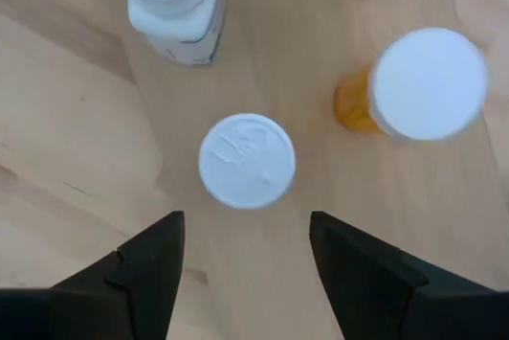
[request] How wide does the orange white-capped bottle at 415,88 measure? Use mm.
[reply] 42 millimetres
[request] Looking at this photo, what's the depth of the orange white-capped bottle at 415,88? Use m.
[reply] 0.125 metres
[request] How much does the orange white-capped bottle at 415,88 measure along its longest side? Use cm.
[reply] 7.1 centimetres
